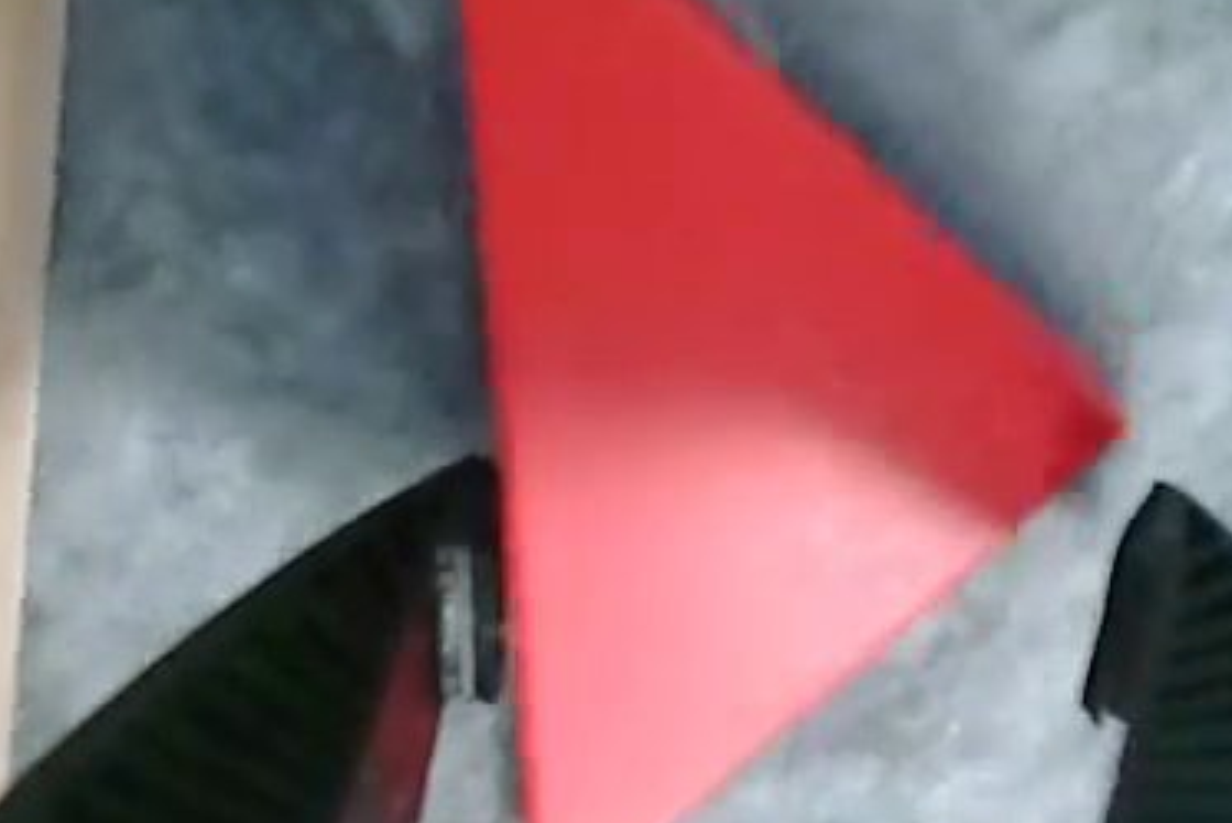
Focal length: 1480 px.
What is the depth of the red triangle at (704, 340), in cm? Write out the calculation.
Real span: about 3.9 cm
Endpoints: (489, 361), (1032, 308)
Apparent span = sqrt((1032 - 489)^2 + (361 - 308)^2) = 546 px
Depth = focal length * real span / apparent span = 1480 * 3.9 / 546 = 10.6 cm
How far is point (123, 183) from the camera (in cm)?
11.7
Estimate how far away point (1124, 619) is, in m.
0.11
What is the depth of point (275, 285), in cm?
12.0
